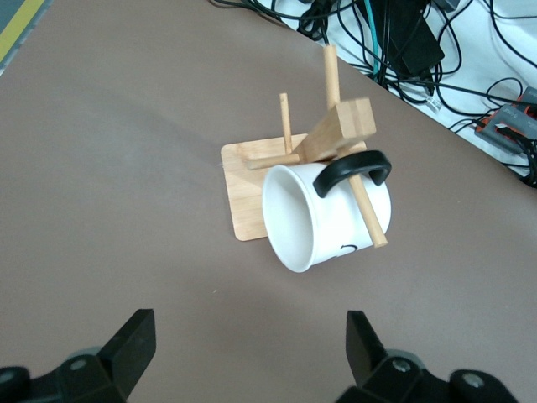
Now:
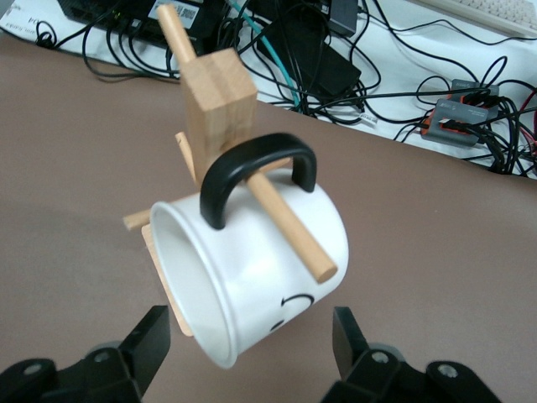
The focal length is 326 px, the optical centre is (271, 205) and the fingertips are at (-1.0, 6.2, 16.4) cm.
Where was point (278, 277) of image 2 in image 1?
[344, 232]
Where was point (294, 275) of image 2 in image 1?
[353, 234]
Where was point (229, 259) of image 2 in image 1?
[323, 215]
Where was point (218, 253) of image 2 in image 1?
[319, 211]
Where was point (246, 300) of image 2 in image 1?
[325, 239]
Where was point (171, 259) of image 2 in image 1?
[270, 195]
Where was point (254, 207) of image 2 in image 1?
[344, 188]
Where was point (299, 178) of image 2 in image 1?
[374, 175]
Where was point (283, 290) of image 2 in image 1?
[345, 240]
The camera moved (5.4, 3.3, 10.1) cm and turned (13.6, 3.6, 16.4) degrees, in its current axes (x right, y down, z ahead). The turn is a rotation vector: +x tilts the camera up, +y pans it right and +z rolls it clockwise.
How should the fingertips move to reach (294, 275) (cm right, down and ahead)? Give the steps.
Same point in image 1: (353, 234)
Lens distortion: small
With the camera's turn undone = (353, 234) rotated by (-13.6, -3.6, -16.4) degrees = (351, 290)
Parallax in x = 351 - 294 = 57 px
Pixels from centre = 351 - 271 = 80 px
Depth = (focal length × move right - pixels from centre × move ahead) / parallax = (326 × 5.4 - 80 × 10.1) / 57 = (1760.4 - 808) / 57 = 952.4 / 57 = 16.7 cm
Right of the camera = (x - centre x) × depth / focal length = (294 - 271) × 16.7 / 326 = 1.2 cm
Down from the camera = (y - centre y) × depth / focal length = (275 - 205) × 16.7 / 326 = 3.6 cm
Offset = (right, down, depth) - fingertips = (1.2, 3.6, 16.7) - (-1.0, 6.2, 16.4) = (2.2, -2.6, 0.3) cm
Between the fingers? no
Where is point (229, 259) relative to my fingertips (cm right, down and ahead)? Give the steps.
Same point in image 1: (323, 215)
Lens distortion: small
With the camera's turn undone = (323, 215) rotated by (-13.6, -3.6, -16.4) degrees = (316, 280)
Parallax in x = 316 - 229 = 87 px
Pixels from centre = 316 - 271 = 45 px
Depth = (focal length × move right - pixels from centre × move ahead) / parallax = (326 × 5.4 - 45 × 10.1) / 87 = (1760.4 - 454.5) / 87 = 1305.9 / 87 = 15.0 cm
Right of the camera = (x - centre x) × depth / focal length = (229 - 271) × 15.0 / 326 = -1.9 cm
Down from the camera = (y - centre y) × depth / focal length = (259 - 205) × 15.0 / 326 = 2.5 cm
Offset = (right, down, depth) - fingertips = (-1.9, 2.5, 15.0) - (-1.0, 6.2, 16.4) = (-0.9, -3.7, -1.4) cm
Between the fingers? no
